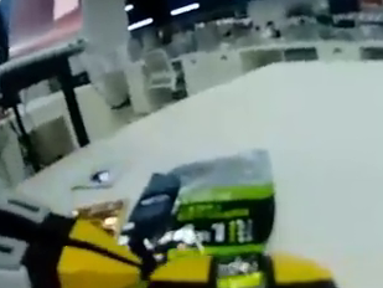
Can you tell how far the sachet at (220, 209) is from the camera?
A) 18.4 cm B) 8.8 cm

A

Depth of pixel (377, 92) from the viewer?
A) 55.1 cm B) 26.0 cm C) 80.3 cm D) 37.9 cm

D

Nearer to camera: pixel (294, 97), or pixel (336, 172)?
A) pixel (294, 97) B) pixel (336, 172)

B

camera to pixel (142, 229) distance pls
A) 189.3 cm B) 18.3 cm C) 87.0 cm D) 39.9 cm

B

What's the range from the camera to pixel (180, 73)?
A) 2253.2 cm B) 627.5 cm C) 1189.1 cm D) 331.1 cm

D

How far away from the viewer does pixel (233, 172) sit?
A) 14.5 cm B) 23.2 cm C) 9.0 cm

B

